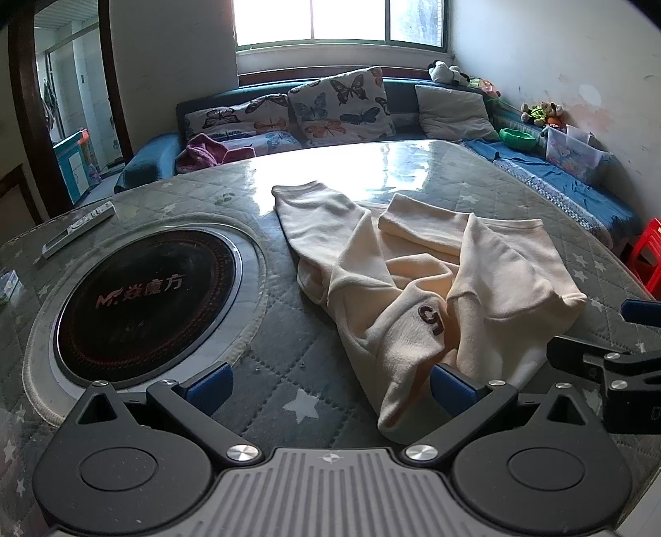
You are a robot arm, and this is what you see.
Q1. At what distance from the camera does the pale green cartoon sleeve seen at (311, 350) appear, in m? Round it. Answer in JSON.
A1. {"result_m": null}

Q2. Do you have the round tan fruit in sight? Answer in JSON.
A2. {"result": false}

Q3. Locate a desk and estimate the distance from the camera (m). Answer in JSON.
A3. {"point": [275, 371], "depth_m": 0.21}

Q4. How far is the spot at pixel (172, 317) from me, looking through this camera, in m? Round it. Answer in JSON.
A4. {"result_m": 0.25}

Q5. Give me the range from the camera to the round black cooktop seen at (145, 298). I need it in m. Round it. Answer in JSON.
A5. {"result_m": 0.27}

